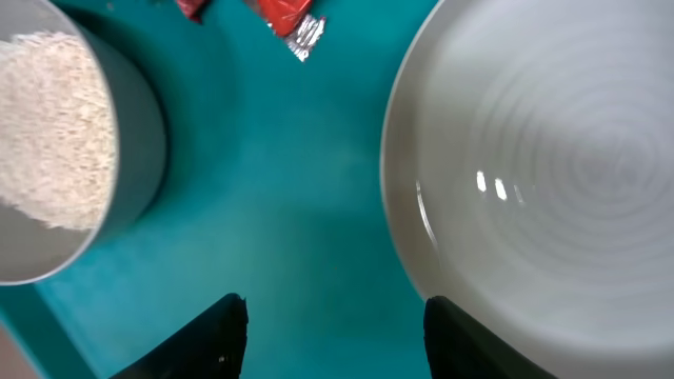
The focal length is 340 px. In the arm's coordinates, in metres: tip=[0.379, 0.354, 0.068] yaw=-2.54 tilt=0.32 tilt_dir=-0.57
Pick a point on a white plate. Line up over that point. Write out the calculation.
White plate: at (528, 143)
Spot straight below the gripper: (353, 242)
Offset right in the image: about 0.074 m
Offset up in the image: about 0.048 m
Image right, in the arm's axes = (cos(yaw), sin(yaw)) = (cos(-2.54), sin(-2.54)) = (-0.824, -0.566)
Image up, in the arm's axes = (-sin(yaw), cos(yaw)) = (0.566, -0.824)
Move = offset right * image right + offset up * image up = 0.074 * (-0.824, -0.566) + 0.048 * (0.566, -0.824) = (-0.034, -0.081) m
New position = tip + move = (0.379, 0.354) + (-0.034, -0.081) = (0.345, 0.273) m
Length of the move = sqrt((-0.034)^2 + (-0.081)^2) = 0.088 m
Lined up before moving (within 0.02 m)? 0.088 >= 0.02, so no
